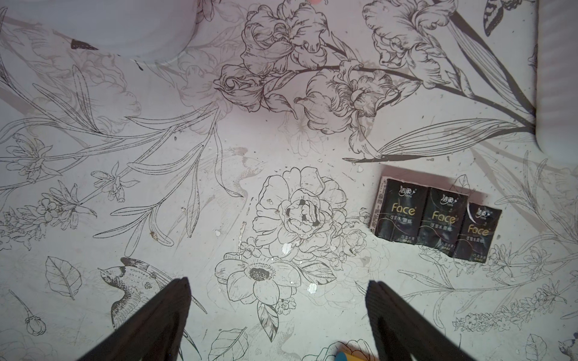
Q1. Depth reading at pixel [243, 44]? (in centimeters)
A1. 20.8

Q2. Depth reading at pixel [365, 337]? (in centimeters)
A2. 25.3

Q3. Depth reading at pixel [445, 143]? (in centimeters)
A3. 23.6

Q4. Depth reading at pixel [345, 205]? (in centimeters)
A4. 23.3

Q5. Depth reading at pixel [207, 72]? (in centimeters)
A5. 20.7

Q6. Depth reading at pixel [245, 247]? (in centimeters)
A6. 22.7

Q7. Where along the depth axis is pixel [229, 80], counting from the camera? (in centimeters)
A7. 20.9

